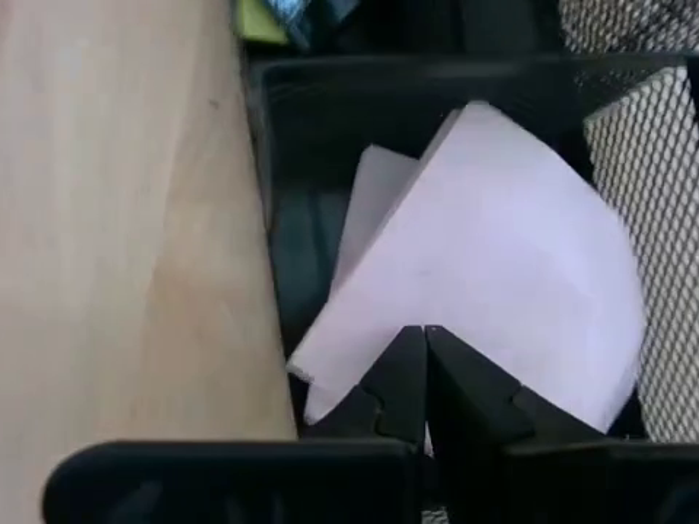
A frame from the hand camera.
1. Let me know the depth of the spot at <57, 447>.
Approximately 0.115 meters.
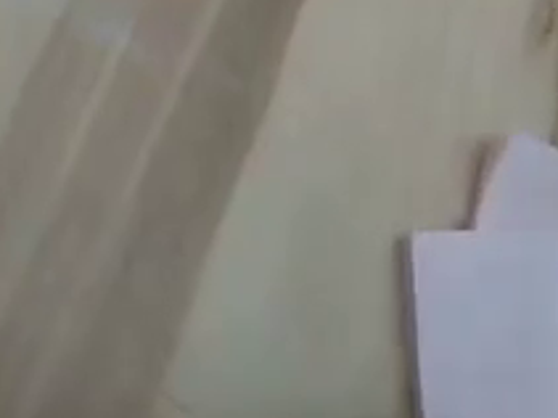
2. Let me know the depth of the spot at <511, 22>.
Approximately 0.114 meters.
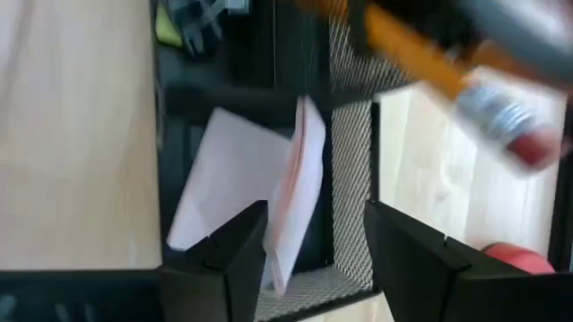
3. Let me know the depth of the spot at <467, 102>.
Approximately 0.079 meters.
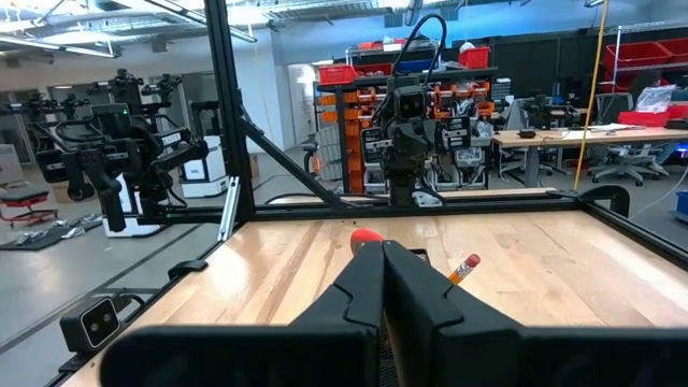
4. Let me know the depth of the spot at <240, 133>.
Approximately 0.715 meters.
